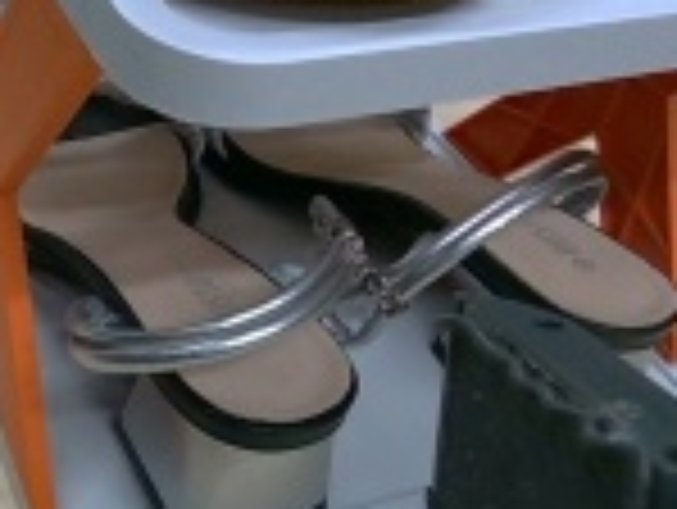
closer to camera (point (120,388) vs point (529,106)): point (120,388)
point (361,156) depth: 41.2 cm
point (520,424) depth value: 9.3 cm
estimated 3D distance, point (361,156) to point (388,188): 4.1 cm
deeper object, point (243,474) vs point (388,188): point (388,188)
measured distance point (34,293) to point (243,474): 11.8 cm
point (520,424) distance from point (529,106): 34.2 cm
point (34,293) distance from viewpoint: 33.2 cm
